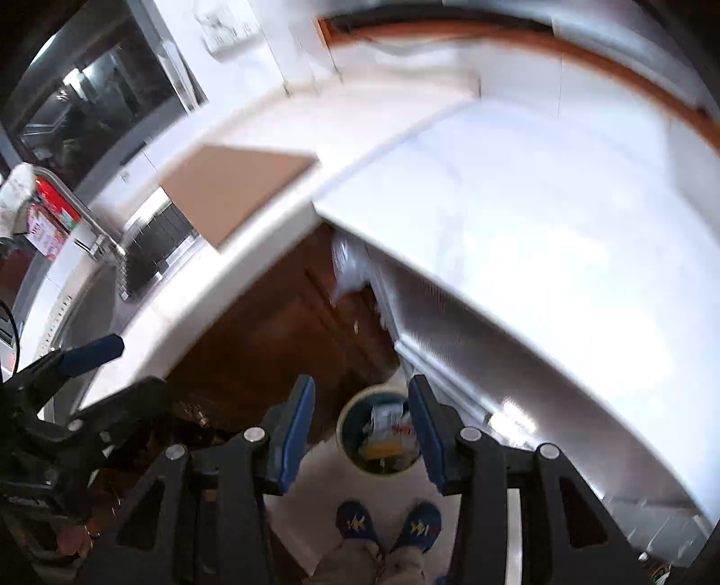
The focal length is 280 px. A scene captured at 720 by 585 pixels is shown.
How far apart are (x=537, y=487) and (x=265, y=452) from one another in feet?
0.269

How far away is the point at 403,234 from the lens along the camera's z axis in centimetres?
22.5

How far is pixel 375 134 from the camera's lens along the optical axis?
327 mm

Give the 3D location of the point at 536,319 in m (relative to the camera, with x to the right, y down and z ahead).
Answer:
(0.121, 0.007, 0.163)

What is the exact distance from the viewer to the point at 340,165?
30.1 cm

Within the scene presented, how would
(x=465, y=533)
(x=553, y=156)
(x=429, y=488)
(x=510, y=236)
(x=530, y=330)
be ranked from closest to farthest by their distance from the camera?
(x=465, y=533), (x=530, y=330), (x=510, y=236), (x=553, y=156), (x=429, y=488)

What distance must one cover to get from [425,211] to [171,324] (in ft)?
0.926

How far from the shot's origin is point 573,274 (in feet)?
0.552

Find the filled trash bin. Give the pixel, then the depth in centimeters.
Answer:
(380, 434), 75.3 centimeters

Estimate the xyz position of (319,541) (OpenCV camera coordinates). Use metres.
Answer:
(-0.144, 0.801, 0.694)

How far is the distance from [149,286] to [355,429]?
2.138 ft

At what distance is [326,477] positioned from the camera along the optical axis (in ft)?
2.677

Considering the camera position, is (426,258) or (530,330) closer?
(530,330)

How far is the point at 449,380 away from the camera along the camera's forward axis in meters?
0.471

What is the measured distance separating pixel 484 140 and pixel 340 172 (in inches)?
7.48

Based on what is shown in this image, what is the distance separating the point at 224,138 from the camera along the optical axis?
540 mm

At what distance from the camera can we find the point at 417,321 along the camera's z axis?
421mm

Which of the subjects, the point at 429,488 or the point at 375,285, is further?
the point at 429,488
